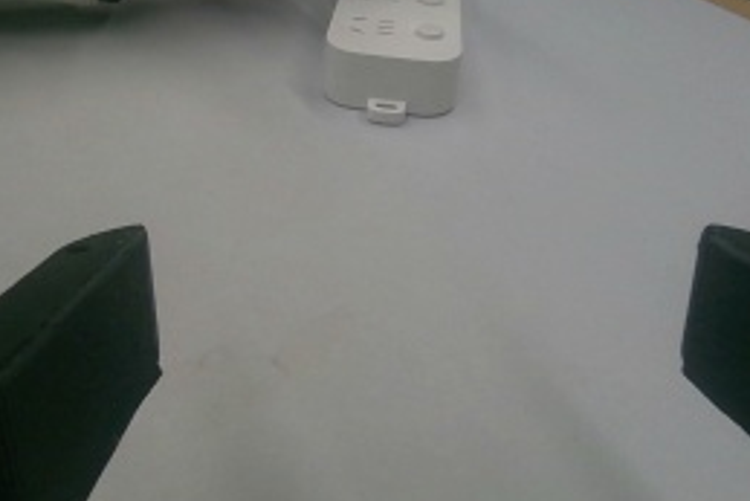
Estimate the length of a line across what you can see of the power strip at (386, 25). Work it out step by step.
Real size ≈ 6.6 cm
Edge pixels: (333, 17), (462, 38)
Size in the image = √((462 - 333)² + (38 - 17)²) = 131 px
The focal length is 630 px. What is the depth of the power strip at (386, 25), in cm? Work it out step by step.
Distance from the camera = focal length · real size / size in the image = 630 · 6.6 / 131 = 31.7 cm
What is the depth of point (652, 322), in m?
0.22
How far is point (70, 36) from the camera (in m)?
0.34
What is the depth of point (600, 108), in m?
0.33
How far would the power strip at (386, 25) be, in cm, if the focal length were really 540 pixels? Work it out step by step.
Distance from the camera = focal length · real size / size in the image = 540 · 6.6 / 131 = 27.2 cm
